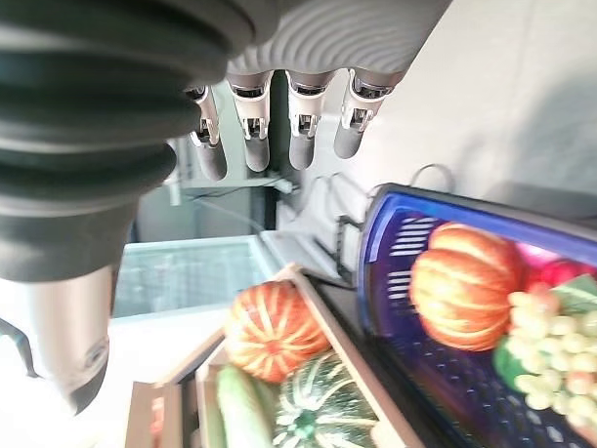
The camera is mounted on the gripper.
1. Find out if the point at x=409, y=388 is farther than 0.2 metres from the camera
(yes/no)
Yes
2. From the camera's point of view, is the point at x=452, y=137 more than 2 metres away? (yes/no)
No
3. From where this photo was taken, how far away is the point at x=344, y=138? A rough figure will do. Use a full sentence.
The distance from the camera to the point at x=344, y=138 comes out to 0.17 metres.
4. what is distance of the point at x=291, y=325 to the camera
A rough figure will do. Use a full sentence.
The point at x=291, y=325 lies at roughly 0.60 metres from the camera.
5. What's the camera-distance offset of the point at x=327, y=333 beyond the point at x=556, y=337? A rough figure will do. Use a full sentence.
How much farther the point at x=327, y=333 is than the point at x=556, y=337 from the camera: 0.18 metres.
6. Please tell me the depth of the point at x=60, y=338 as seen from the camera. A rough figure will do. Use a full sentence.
The point at x=60, y=338 lies at roughly 0.06 metres from the camera.
